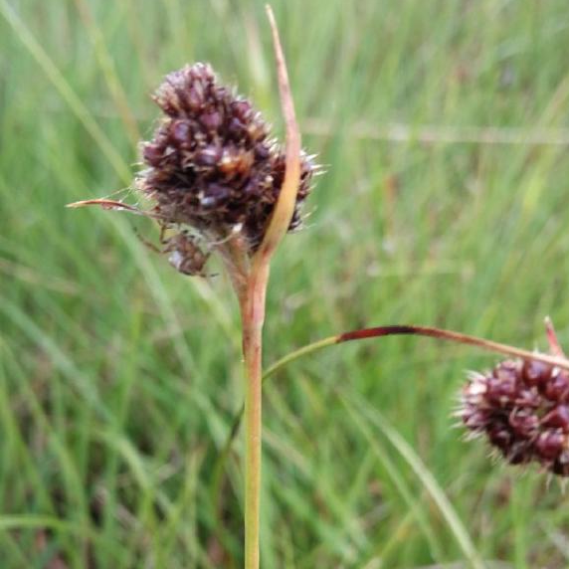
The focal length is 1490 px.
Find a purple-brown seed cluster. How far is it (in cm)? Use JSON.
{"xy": [215, 160], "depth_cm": 11.6}
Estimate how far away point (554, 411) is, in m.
0.140
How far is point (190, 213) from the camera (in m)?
0.119
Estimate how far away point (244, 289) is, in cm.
11.9
